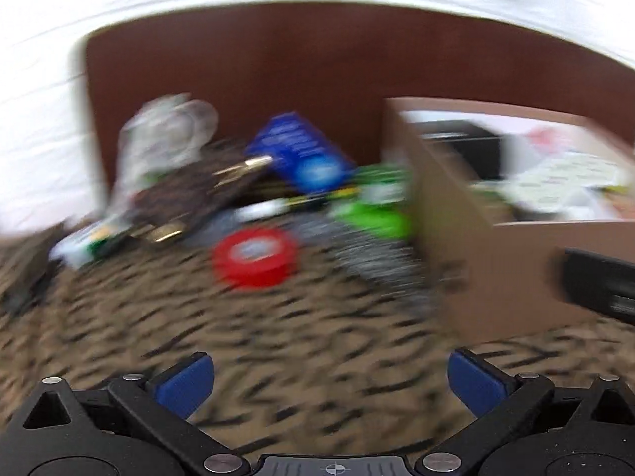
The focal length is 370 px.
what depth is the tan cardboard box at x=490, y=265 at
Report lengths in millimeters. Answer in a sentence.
In this image, the depth of the tan cardboard box at x=490, y=265 is roughly 216 millimeters.
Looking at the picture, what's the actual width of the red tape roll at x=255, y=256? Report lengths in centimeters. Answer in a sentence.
Width-wise, the red tape roll at x=255, y=256 comes in at 7.5 centimeters.
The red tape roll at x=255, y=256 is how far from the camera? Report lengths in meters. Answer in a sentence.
From the lens, the red tape roll at x=255, y=256 is about 0.329 meters away.
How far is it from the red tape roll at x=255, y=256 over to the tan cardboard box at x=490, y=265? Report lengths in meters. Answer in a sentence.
Going straight from the red tape roll at x=255, y=256 to the tan cardboard box at x=490, y=265 covers 0.201 meters.
